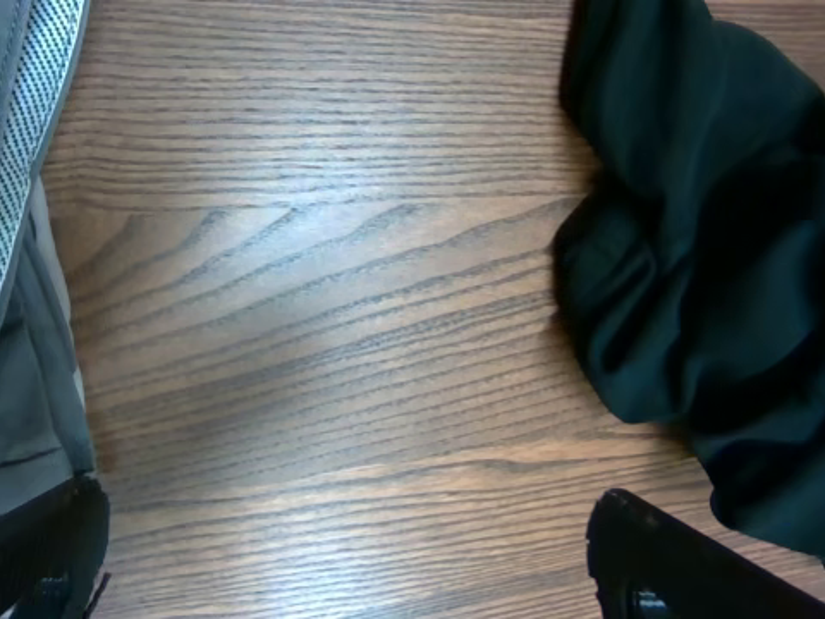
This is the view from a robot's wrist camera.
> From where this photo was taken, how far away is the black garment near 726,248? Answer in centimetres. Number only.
23.0
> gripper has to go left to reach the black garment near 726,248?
nope
